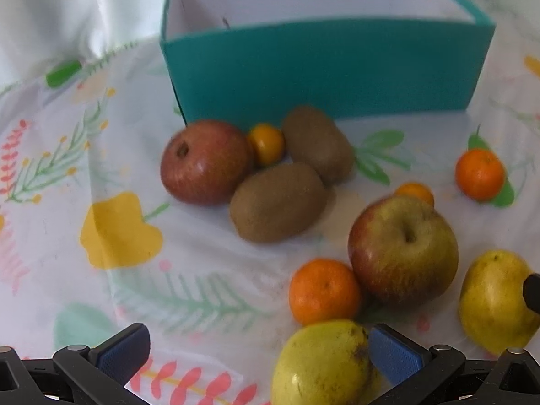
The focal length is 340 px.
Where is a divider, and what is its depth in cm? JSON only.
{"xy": [191, 4], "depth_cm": 33.7}
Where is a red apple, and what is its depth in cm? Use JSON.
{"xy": [204, 162], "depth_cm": 22.1}
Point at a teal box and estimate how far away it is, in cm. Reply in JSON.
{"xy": [326, 66], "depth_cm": 23.4}
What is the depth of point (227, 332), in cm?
21.7
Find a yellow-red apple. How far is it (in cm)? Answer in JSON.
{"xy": [403, 249], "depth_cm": 17.3}
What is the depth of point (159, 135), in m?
0.305
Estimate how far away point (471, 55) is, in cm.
22.6
